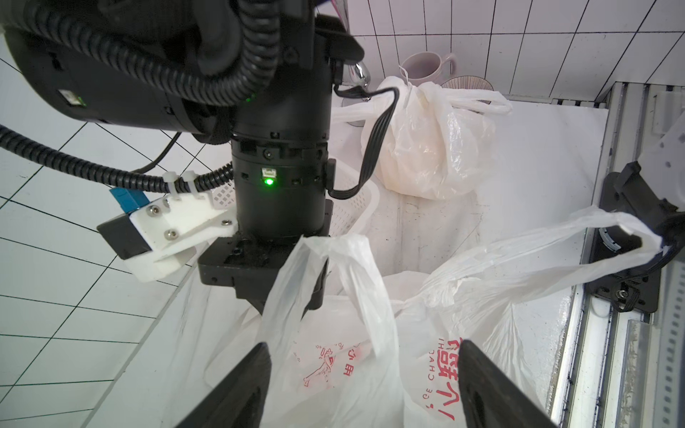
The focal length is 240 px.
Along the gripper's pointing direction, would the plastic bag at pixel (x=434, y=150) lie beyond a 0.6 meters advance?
Nope.
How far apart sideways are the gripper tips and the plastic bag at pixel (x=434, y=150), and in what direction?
Right by 4.8 inches.
